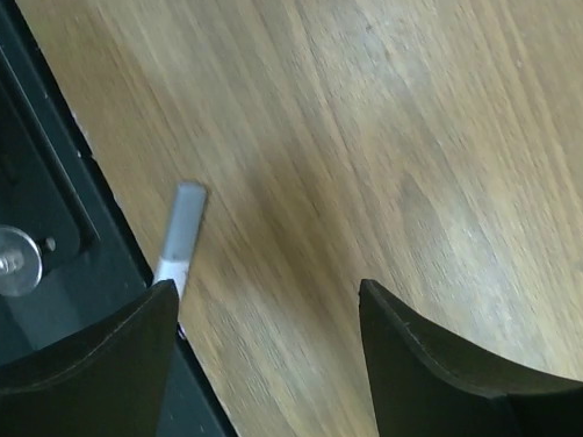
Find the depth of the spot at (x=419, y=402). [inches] 3.2 in
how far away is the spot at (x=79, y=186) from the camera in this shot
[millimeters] 188 mm
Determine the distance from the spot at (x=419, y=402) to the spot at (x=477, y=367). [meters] 0.013 m
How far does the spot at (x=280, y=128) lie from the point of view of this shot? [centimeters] 17.7 cm
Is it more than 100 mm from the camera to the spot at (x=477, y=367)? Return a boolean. false
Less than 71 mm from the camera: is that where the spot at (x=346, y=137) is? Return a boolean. false
